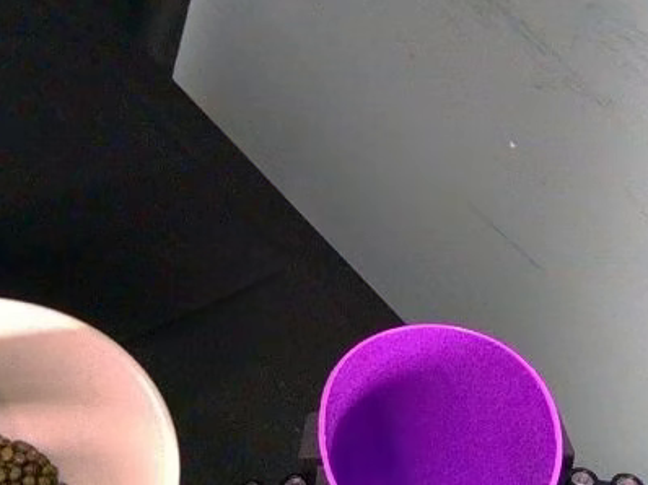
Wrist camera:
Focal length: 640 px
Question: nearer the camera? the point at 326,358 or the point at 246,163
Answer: The point at 326,358

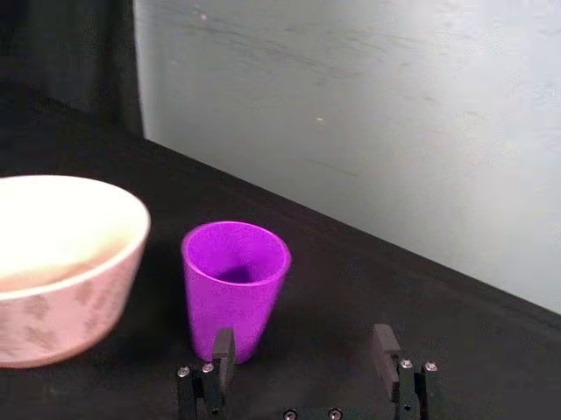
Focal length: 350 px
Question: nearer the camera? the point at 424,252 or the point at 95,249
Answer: The point at 95,249

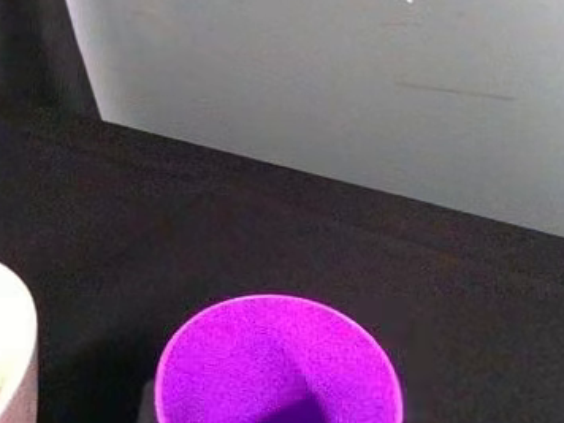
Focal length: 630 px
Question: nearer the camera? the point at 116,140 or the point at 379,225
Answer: The point at 379,225

